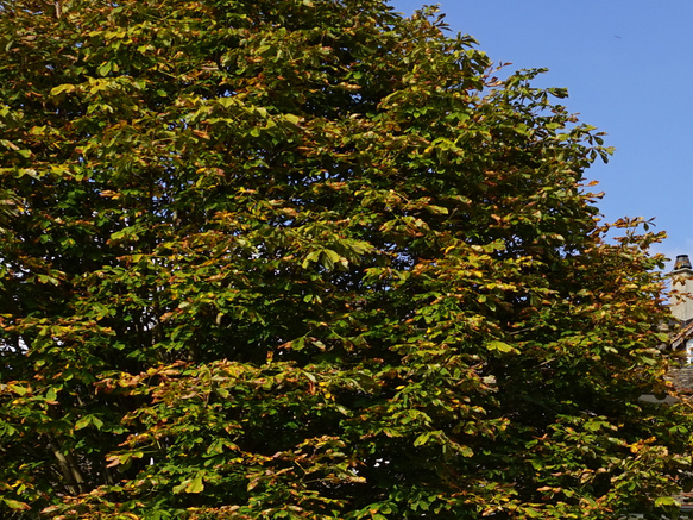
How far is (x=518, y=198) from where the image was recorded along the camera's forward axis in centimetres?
1505

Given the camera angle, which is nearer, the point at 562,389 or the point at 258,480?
the point at 258,480

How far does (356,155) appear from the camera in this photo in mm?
14147

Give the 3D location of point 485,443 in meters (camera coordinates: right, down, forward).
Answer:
(1.31, 1.74, 14.50)

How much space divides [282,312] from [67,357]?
186 cm

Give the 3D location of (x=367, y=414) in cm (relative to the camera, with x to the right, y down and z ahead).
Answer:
(18, 131, 1303)

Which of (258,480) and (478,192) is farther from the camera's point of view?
(478,192)

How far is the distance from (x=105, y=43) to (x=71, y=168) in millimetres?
1390

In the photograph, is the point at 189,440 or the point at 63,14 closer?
the point at 189,440

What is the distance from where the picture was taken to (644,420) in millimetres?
15431

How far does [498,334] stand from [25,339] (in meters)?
4.55

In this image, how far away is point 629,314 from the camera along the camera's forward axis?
15.2 meters

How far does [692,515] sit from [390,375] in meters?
4.37

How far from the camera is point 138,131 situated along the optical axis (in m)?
14.1

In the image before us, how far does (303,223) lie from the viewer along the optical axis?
43.8 feet

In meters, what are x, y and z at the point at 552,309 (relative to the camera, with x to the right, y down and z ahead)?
(1.94, 0.46, 14.44)

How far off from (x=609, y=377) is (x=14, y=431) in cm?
559

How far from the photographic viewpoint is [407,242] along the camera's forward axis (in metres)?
14.1

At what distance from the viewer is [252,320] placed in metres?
13.2

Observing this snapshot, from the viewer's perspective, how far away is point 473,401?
13.6 metres

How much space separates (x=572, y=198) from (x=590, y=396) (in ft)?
6.68
